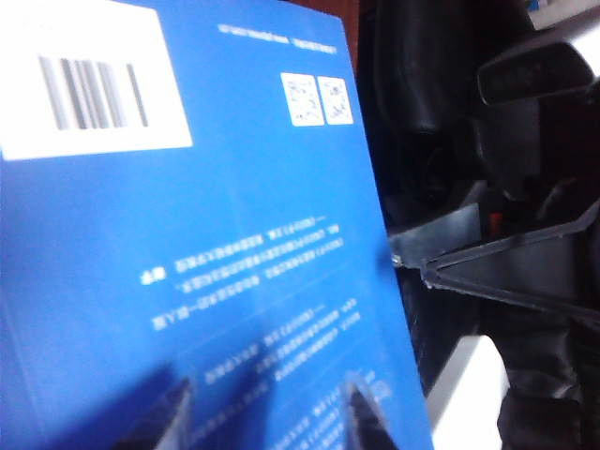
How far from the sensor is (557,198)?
17.7cm

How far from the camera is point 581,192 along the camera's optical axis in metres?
0.173

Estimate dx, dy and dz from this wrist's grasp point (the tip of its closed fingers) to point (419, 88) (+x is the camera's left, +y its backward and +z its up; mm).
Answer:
(-249, -784, 336)

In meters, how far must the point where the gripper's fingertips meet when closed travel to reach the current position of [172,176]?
0.065

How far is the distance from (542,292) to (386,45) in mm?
847

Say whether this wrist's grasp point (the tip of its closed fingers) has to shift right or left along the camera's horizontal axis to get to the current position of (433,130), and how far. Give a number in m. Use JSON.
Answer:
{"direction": "right", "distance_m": 0.282}

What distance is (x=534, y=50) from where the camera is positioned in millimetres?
201

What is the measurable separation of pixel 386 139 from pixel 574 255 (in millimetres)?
850

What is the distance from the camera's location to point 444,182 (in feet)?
3.182

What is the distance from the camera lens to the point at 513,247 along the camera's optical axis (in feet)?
0.575

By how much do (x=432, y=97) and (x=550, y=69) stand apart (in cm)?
76.5

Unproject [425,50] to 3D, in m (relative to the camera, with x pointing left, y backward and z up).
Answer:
(-0.253, -0.910, 0.378)

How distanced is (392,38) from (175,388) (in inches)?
36.92

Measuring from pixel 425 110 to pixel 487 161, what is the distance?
6.92 inches

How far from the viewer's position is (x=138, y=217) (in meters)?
0.113

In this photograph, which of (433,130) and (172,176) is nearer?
(172,176)

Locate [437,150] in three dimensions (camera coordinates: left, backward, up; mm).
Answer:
(-285, -925, 167)

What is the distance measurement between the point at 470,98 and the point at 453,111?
0.282 feet

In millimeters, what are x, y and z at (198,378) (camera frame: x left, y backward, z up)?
(31, -120, -43)

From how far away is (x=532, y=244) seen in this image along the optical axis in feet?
0.574

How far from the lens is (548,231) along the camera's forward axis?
0.170 m

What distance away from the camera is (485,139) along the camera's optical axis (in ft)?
2.697
